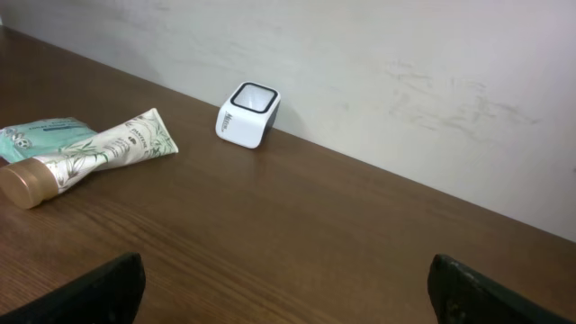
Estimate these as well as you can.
Operator: lateral delta fingertips to the teal packet
Answer in centimetres. Tell me briefly.
Robot: 30.5 cm left, more or less.
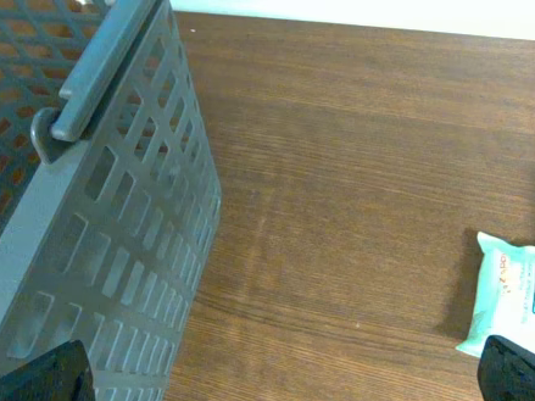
Operator: lateral delta fingertips to the grey plastic basket @ (x=87, y=278)
Answer in centimetres. Tell me briefly.
Robot: 9.8 cm left, more or less.
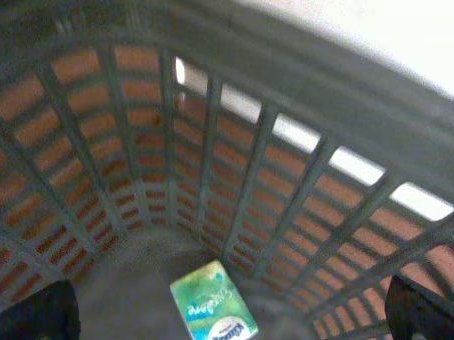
Operator: lateral delta fingertips to the small teal packet
Answer in centimetres. Tell me briefly.
Robot: 1.5 cm left, more or less.
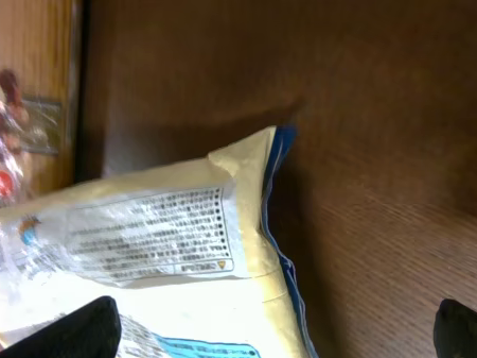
Operator: lateral delta fingertips to the bag @ (x=153, y=238)
Answer in centimetres. Tell me briefly.
Robot: 5.3 cm left, more or less.
